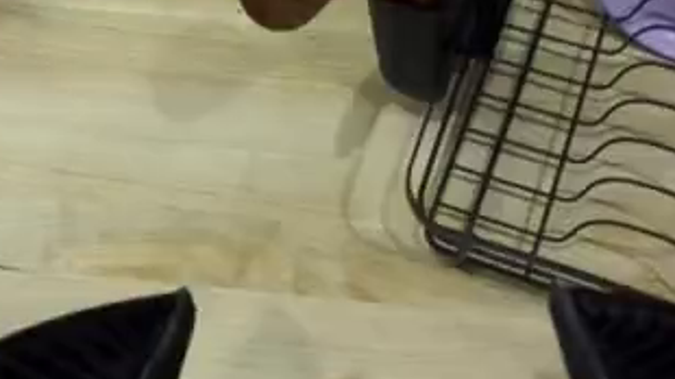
Tell me the distance between the camera and point <643, 210>. In cm, please. Number only.
=> 50
Find the depth of point <203, 321>. In cm, please. Number only.
=> 47
Give an estimate of the distance between point <578, 249> and point <371, 116>. In cm, please. Number only.
=> 16
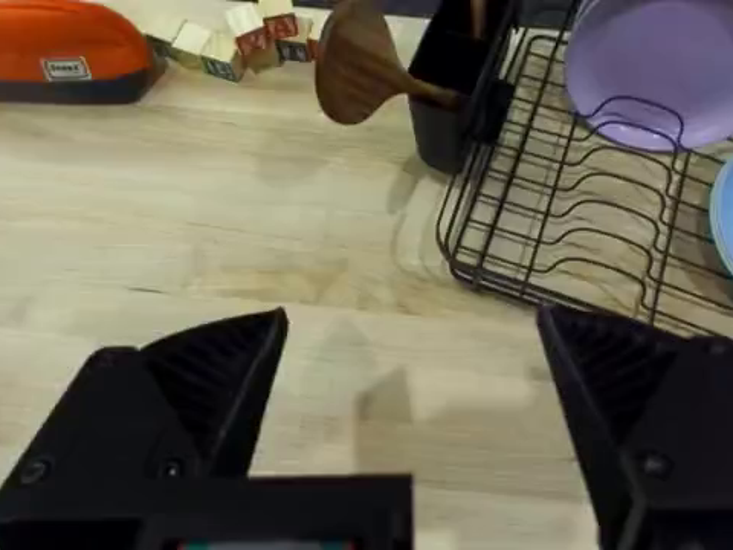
Tell me the distance between the camera and the purple plate at <680, 63>. In cm, please. Number only.
=> 45
Find the depth of point <576, 97>. In cm, please. Number only.
=> 50
Give an estimate of the distance between the purple plate at <680, 63> and point <399, 202>. In cm, please. Number only.
=> 27
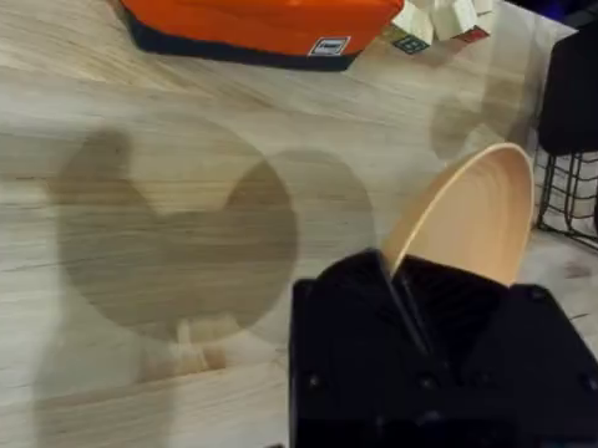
Tell me the distance between the camera and point <256, 311>. In cm, please. Number only.
=> 40
Find the depth of point <561, 135>. In cm, please. Number only.
=> 54
Give an estimate of the distance between point <96, 429> and point <256, 311>. In cm, please. Number only.
=> 15
